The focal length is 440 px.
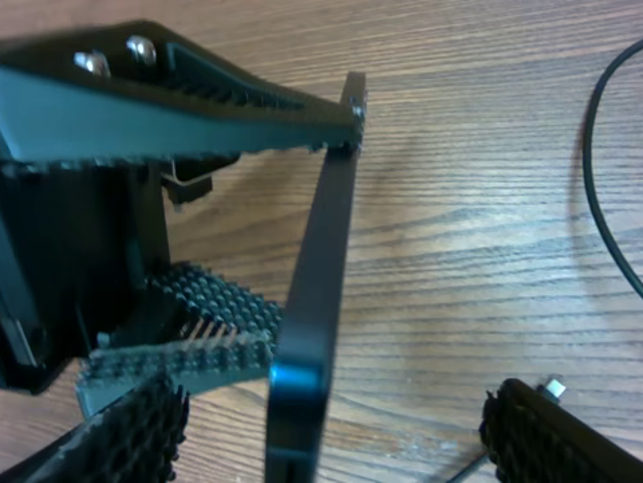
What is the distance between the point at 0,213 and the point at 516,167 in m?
0.249

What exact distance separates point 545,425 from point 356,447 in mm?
215

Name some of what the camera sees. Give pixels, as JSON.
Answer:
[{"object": "phone", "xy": [319, 255]}]

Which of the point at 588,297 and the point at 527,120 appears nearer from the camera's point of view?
the point at 588,297

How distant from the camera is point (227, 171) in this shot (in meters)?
0.331

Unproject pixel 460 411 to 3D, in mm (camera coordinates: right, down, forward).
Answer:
(81, 98, 247)

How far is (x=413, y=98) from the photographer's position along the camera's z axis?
287 millimetres

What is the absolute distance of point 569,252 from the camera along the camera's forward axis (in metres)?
0.240

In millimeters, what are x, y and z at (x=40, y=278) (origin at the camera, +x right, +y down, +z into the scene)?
(-76, 10, 122)

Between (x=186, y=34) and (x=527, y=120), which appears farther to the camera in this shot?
(x=186, y=34)

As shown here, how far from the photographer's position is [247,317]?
0.535 ft

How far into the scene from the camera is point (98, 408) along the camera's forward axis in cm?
13.9

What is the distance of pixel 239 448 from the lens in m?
0.291

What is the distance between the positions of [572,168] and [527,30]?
0.096m

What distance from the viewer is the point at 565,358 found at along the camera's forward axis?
9.13 inches

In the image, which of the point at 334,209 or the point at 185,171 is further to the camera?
the point at 185,171

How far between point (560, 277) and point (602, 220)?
1.75 inches

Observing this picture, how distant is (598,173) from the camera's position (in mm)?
241
